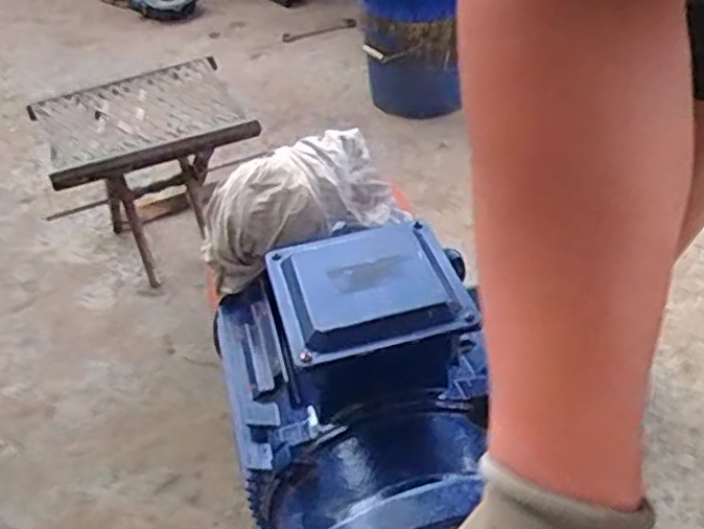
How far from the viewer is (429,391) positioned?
67.9cm

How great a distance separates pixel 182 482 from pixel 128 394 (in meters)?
0.180

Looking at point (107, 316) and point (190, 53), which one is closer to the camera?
point (107, 316)

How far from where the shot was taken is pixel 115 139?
1.077 meters

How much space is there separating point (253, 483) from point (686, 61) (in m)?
0.568

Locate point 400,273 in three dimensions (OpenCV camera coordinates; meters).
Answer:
(0.044, 0.008, 0.663)

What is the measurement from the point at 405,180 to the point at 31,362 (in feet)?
2.406

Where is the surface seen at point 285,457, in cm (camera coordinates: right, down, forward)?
(-6.0, 17.4, 66.2)

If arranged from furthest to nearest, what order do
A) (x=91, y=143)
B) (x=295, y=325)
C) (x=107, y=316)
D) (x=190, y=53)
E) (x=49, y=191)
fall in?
(x=190, y=53), (x=49, y=191), (x=107, y=316), (x=91, y=143), (x=295, y=325)

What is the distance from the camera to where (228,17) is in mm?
1842

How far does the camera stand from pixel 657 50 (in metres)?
0.304

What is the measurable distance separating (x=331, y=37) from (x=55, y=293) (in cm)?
93.1

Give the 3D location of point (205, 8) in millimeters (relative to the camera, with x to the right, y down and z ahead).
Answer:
(-379, -659, 1886)

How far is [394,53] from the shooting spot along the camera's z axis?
148.7 centimetres

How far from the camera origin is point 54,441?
1.013 m

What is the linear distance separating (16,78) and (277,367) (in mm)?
1308

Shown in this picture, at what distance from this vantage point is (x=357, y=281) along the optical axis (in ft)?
2.163

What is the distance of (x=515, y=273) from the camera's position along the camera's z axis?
30.2 cm

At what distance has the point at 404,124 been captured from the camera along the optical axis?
1.537m

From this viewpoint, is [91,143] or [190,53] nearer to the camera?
[91,143]

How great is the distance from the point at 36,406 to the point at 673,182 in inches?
38.88

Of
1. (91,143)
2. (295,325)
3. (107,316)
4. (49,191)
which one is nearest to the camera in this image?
(295,325)

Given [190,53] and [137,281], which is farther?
[190,53]
